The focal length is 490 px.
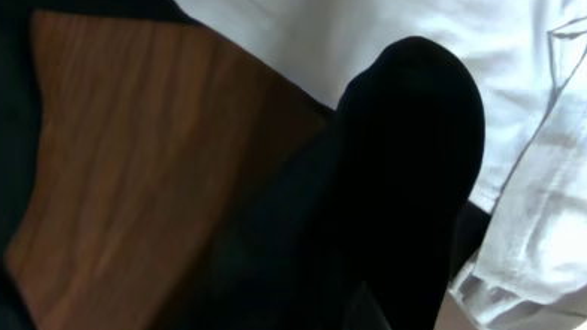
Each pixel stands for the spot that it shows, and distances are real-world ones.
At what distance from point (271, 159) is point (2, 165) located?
0.195 m

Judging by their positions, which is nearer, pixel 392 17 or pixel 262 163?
pixel 392 17

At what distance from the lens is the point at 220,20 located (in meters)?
0.270

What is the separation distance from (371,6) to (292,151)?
3.68 inches

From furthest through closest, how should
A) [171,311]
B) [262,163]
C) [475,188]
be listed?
[171,311], [262,163], [475,188]

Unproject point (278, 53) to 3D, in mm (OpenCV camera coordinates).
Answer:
(-7, -61, 260)

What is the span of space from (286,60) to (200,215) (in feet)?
0.372

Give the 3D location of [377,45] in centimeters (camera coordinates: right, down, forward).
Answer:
(4.3, -6.1, 24.0)

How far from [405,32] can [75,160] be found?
0.229 m

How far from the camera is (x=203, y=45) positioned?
292 mm

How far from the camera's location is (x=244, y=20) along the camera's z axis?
265mm

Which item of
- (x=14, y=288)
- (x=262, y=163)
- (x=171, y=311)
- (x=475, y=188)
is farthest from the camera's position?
(x=14, y=288)

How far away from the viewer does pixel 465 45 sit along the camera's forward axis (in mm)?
229

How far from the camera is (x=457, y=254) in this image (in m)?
0.255

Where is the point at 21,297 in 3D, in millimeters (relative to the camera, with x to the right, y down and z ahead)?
(-190, 93, 360)

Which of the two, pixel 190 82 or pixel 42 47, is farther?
pixel 42 47

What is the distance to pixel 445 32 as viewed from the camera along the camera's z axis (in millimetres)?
230

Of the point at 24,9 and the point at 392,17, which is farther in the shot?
the point at 24,9

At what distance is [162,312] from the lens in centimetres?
32.7

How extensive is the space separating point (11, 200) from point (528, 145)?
13.12 inches

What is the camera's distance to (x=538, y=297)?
0.229m

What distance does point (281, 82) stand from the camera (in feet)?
0.920

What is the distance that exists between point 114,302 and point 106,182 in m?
0.081
